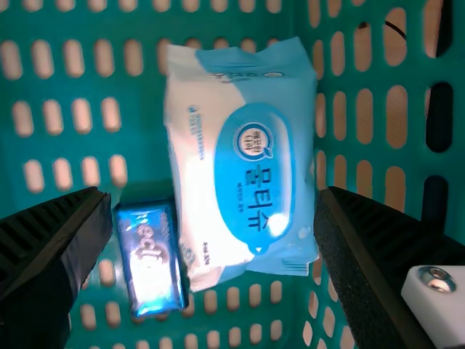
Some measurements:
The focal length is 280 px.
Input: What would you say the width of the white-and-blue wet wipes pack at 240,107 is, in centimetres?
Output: Something like 7.8 centimetres.
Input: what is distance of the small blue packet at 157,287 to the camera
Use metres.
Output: That's 0.187 metres.
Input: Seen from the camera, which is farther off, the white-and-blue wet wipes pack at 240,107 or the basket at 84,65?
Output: The basket, I'd say.
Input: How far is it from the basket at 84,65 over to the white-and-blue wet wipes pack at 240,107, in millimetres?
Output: Around 104 millimetres, point to point.
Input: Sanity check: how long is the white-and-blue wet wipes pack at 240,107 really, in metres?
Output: It comes to about 0.137 metres.
